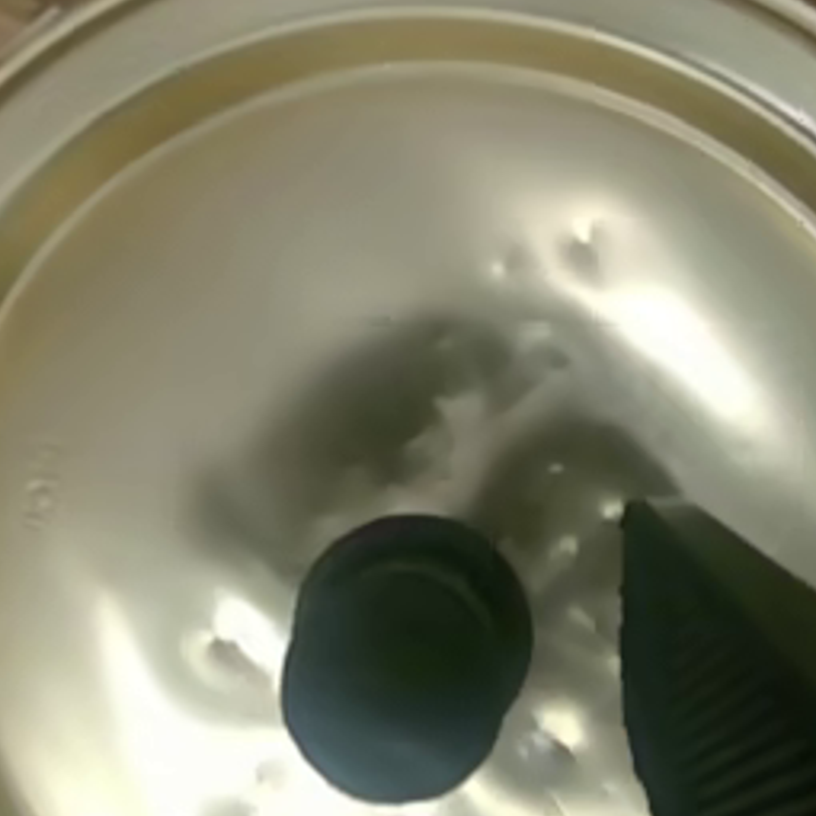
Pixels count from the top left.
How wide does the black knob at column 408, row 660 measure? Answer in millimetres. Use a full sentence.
The black knob at column 408, row 660 has a width of 25 mm.
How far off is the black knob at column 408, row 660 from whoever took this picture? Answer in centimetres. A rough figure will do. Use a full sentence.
The camera sees the black knob at column 408, row 660 at a depth of 12 cm.
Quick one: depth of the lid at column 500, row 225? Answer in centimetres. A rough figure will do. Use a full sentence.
The lid at column 500, row 225 appears at a camera distance of 15 cm.
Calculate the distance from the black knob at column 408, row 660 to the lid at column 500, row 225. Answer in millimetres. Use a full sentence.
Going straight from the black knob at column 408, row 660 to the lid at column 500, row 225 covers 54 mm.
